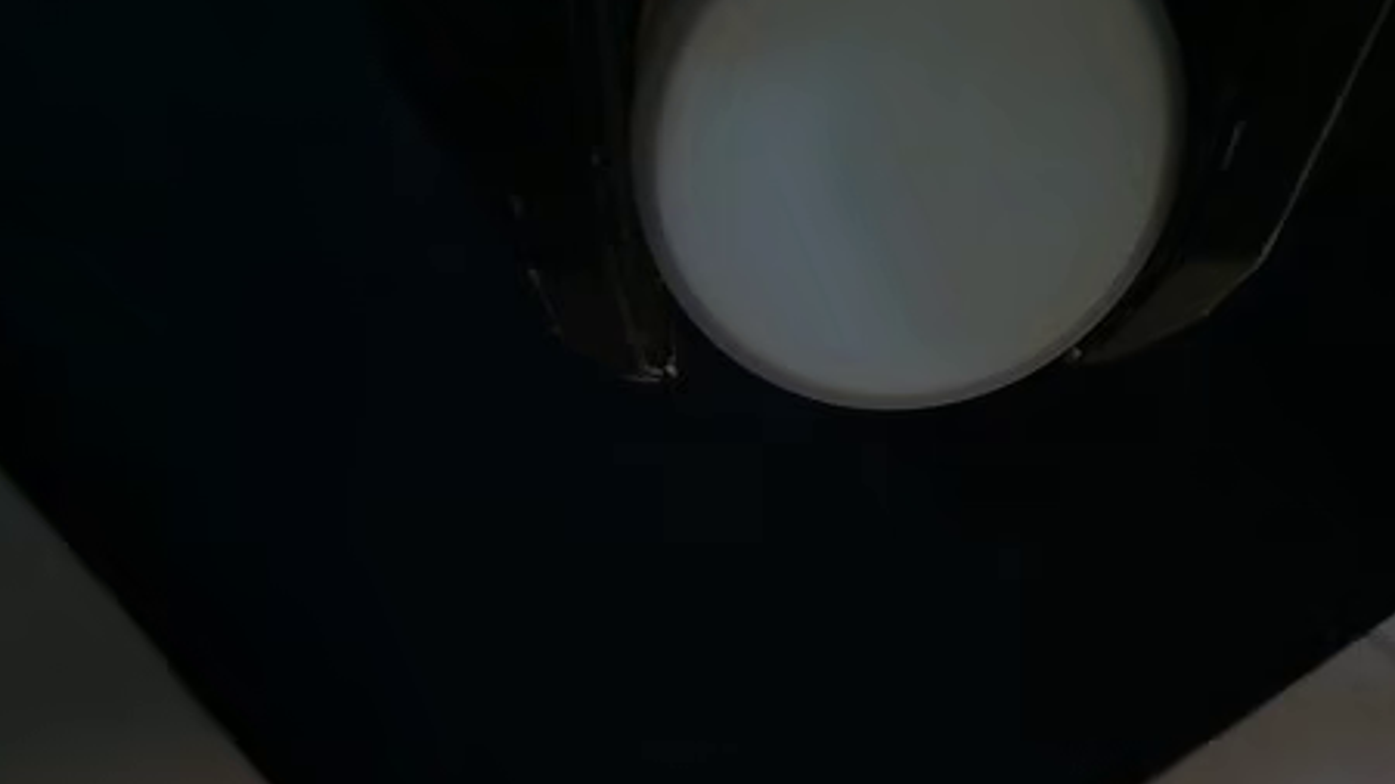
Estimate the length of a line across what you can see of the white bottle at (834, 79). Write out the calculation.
Actual size ~ 3.3 cm
Endpoints: (637, 79), (1182, 79)
Size in pixels = 1182 - 637 = 545 px
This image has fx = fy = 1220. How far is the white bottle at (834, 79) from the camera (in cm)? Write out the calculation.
Distance = focal length * actual size / size in pixels = 1220 * 3.3 / 545 = 7.4 cm
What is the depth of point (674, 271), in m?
0.079
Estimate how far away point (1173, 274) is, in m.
0.087
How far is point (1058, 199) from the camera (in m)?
0.077
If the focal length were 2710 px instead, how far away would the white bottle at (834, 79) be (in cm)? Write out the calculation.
Distance = focal length * actual size / size in pixels = 2710 * 3.3 / 545 = 16.4 cm
